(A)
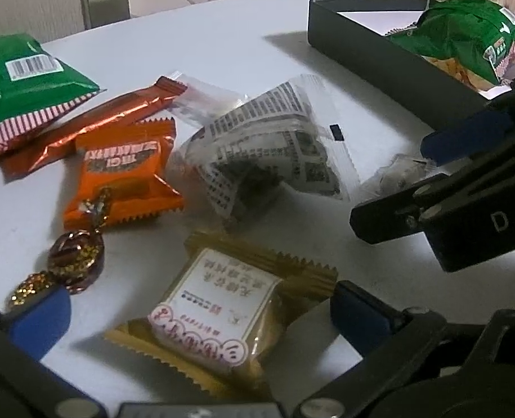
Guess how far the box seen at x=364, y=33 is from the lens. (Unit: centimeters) 28.4 centimetres
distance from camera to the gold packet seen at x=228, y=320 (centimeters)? 12.5 centimetres
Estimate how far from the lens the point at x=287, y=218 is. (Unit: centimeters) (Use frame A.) 19.4 centimetres
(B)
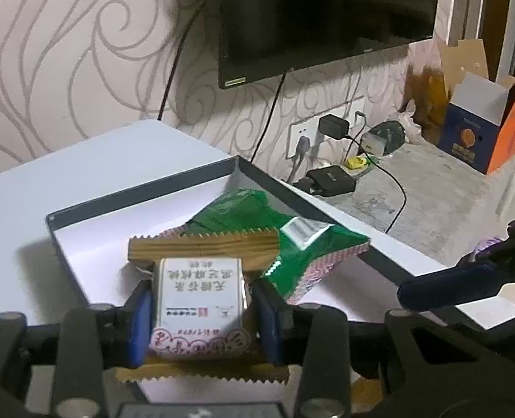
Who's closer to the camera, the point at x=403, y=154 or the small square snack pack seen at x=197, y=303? The small square snack pack seen at x=197, y=303
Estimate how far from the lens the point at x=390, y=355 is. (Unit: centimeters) 8.5 centimetres
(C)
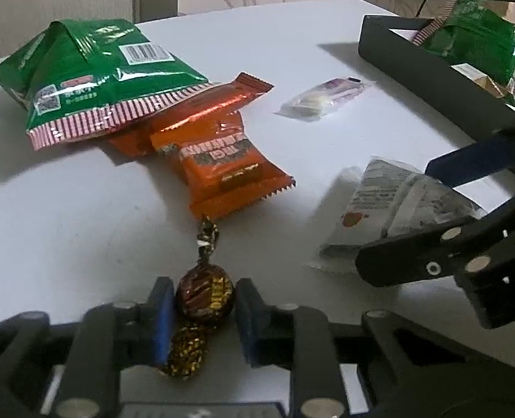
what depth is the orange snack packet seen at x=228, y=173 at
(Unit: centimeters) 20.1 centimetres
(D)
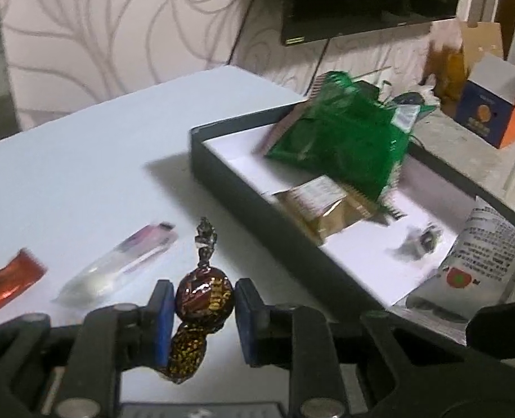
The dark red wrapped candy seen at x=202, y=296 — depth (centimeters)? 14.7 centimetres
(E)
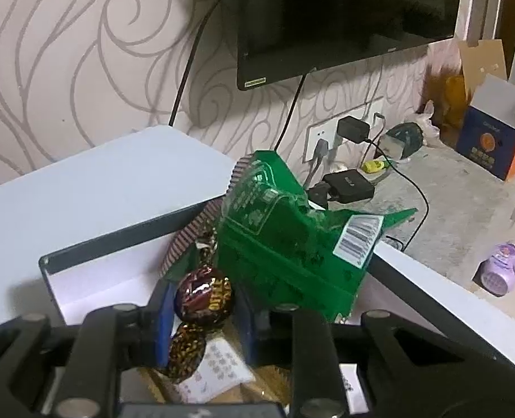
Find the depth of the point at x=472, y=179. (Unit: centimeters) 111.8 centimetres
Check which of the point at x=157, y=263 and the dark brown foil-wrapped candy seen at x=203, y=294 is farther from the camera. The point at x=157, y=263
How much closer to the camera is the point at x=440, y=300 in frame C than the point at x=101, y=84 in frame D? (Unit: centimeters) 36.6 centimetres
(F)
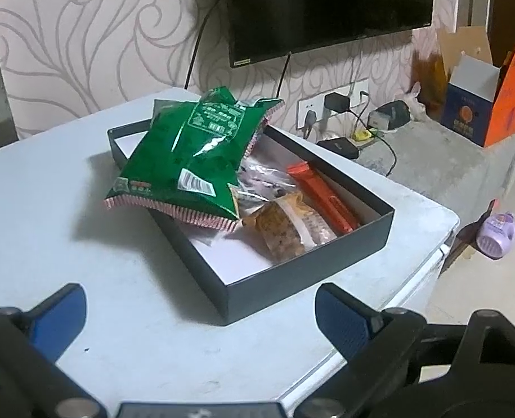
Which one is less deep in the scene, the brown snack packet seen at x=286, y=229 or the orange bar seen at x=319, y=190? The brown snack packet
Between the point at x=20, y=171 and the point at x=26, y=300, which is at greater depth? The point at x=20, y=171
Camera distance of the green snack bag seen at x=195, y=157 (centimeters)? 32.1 centimetres
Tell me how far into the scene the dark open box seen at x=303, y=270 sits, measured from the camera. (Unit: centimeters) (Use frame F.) 31.5 centimetres
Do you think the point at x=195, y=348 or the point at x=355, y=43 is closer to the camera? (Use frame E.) The point at x=195, y=348
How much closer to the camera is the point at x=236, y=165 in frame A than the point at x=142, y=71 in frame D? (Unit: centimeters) 41.2 centimetres
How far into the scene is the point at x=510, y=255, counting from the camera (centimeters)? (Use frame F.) 159.3 centimetres
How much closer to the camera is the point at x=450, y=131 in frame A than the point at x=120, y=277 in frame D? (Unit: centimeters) 6.4 centimetres
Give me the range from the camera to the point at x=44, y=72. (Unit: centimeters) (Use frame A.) 19.9 centimetres
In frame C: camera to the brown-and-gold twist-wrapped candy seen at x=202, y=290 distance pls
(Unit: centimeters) 15.3 centimetres
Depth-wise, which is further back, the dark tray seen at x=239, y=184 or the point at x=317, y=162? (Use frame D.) The point at x=317, y=162
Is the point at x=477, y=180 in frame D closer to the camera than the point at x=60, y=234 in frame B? Nope
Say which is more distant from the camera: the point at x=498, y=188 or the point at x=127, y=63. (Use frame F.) The point at x=498, y=188
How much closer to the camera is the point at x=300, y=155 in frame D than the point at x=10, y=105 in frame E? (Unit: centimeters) 6.6 centimetres
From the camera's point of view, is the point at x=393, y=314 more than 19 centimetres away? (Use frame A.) Nope
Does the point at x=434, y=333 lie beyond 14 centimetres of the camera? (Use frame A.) Nope
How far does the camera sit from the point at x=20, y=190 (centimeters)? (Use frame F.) 43.8 centimetres
